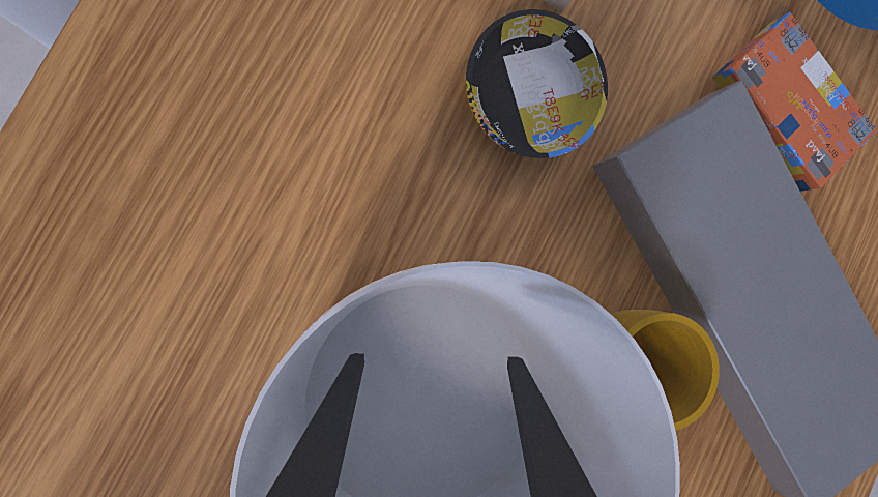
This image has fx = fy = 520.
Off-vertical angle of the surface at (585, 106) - 39°
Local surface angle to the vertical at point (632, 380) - 3°
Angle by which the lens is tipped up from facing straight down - 10°
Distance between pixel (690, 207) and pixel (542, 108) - 9.0 centimetres
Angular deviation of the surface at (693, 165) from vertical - 90°
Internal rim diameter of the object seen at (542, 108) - 6.9 centimetres
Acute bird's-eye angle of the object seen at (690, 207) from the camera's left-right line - 59°
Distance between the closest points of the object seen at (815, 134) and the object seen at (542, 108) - 7.3 centimetres
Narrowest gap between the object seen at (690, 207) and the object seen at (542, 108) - 1.5 centimetres
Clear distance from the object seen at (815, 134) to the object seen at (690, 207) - 0.9 centimetres
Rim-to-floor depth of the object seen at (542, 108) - 1.3 centimetres
